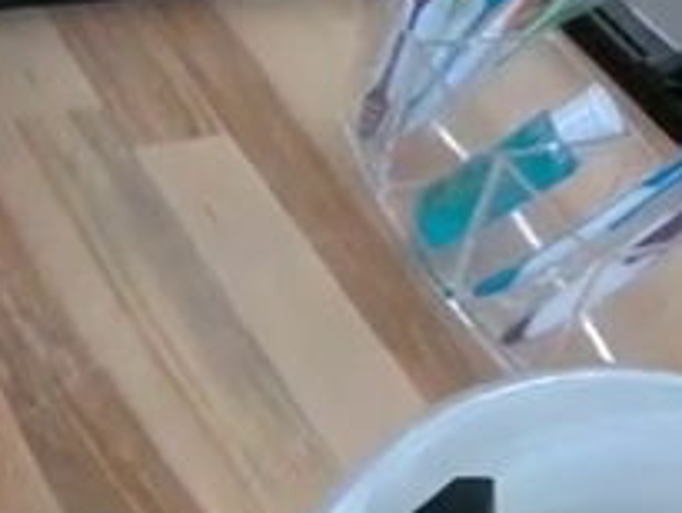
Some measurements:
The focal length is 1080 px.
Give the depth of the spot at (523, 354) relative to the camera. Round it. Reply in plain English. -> It's about 0.43 metres away.
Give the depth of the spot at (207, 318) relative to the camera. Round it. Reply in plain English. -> It's about 0.41 metres away.
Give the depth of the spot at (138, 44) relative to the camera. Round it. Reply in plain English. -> It's about 0.53 metres away.
